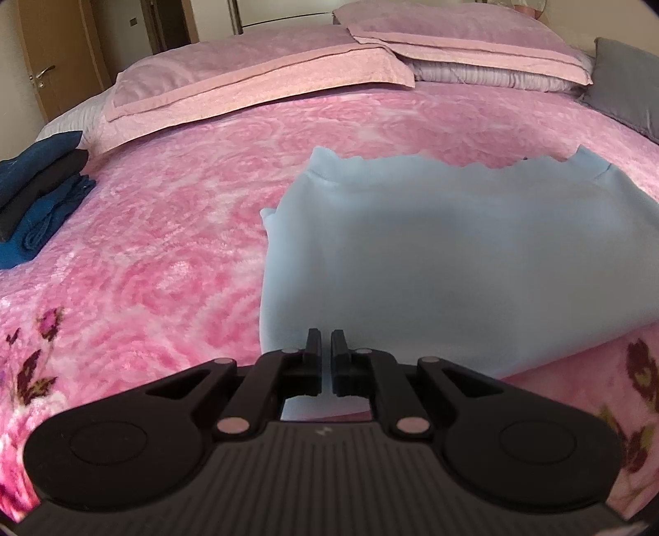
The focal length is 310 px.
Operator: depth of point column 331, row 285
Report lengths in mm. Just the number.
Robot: 189
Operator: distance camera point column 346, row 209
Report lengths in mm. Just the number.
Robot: 238
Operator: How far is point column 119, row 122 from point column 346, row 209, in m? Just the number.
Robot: 0.592
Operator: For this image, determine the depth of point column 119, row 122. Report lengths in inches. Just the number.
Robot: 19.8
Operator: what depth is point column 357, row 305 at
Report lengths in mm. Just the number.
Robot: 178
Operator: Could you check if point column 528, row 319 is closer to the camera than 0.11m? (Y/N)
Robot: N
